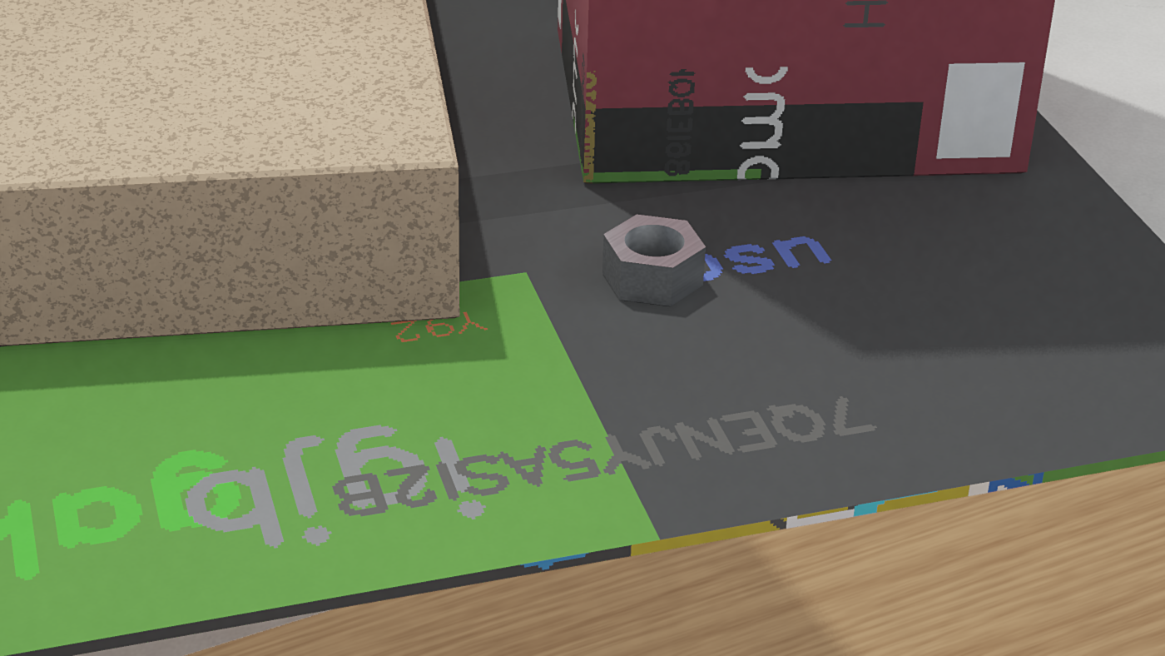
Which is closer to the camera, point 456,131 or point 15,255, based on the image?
point 15,255

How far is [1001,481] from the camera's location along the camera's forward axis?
13.59 inches

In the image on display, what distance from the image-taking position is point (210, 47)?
1.286 ft

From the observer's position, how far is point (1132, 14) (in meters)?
0.490

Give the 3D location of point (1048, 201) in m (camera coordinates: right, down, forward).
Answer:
(0.090, -0.025, 0.417)

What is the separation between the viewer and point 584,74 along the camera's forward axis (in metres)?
0.407

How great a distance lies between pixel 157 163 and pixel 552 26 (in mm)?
137

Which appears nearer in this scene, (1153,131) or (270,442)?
(270,442)

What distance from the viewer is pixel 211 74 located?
0.383m

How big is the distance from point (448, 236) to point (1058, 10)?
18.8 cm

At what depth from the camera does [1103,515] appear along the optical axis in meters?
1.835

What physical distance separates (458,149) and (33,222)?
0.100 meters

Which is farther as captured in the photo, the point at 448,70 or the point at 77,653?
the point at 448,70

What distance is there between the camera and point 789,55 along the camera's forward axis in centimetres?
40.5

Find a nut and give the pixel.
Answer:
[653, 260]

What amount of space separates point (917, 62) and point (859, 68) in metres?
0.011

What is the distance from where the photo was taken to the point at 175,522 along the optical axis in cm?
33.1

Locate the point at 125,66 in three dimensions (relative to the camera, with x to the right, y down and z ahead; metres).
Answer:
(-0.082, -0.047, 0.385)
